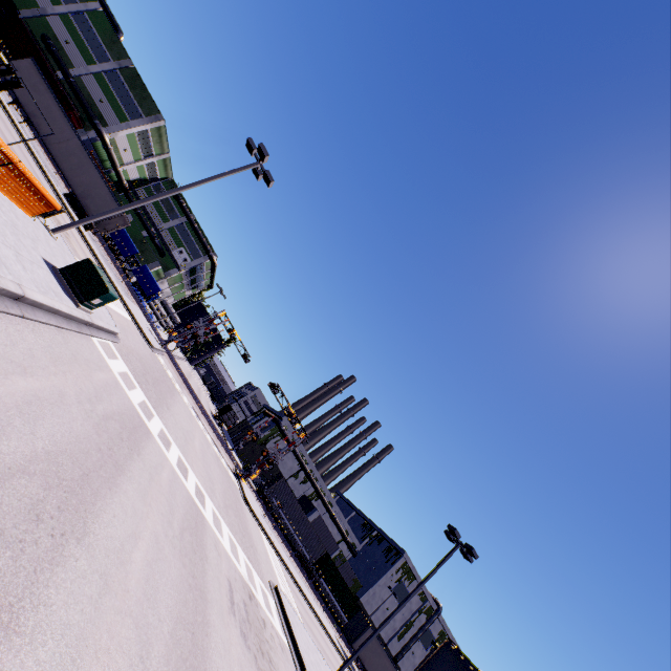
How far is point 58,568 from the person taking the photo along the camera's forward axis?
416cm

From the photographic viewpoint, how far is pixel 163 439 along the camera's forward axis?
44.1 feet

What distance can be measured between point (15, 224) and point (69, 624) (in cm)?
1085

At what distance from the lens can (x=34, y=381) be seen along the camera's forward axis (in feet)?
20.5

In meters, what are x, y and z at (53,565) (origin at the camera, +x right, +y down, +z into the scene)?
(-3.46, 2.83, 4.13)

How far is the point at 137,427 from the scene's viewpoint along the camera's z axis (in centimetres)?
1105

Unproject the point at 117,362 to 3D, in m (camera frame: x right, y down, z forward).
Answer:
(-8.87, 1.09, 13.67)

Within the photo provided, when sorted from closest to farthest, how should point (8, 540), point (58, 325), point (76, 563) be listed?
point (8, 540) < point (76, 563) < point (58, 325)

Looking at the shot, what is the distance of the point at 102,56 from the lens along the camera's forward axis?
45.4 m

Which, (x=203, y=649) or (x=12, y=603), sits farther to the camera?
(x=203, y=649)

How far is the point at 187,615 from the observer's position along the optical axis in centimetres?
673

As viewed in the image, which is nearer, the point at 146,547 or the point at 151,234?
the point at 146,547

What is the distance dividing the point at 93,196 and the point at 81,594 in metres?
35.3

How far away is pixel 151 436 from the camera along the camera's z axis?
12.0m

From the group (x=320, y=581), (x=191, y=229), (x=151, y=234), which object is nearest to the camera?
(x=320, y=581)

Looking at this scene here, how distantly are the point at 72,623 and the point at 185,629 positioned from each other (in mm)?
3294

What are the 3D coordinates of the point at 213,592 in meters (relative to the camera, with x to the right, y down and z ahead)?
(-3.25, 6.84, 8.92)

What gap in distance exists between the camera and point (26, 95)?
29031mm

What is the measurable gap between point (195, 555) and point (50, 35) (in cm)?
6515

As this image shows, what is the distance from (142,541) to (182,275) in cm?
6562

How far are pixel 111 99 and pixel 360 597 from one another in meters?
83.8

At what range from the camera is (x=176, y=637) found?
232 inches

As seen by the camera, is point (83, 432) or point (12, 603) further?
point (83, 432)
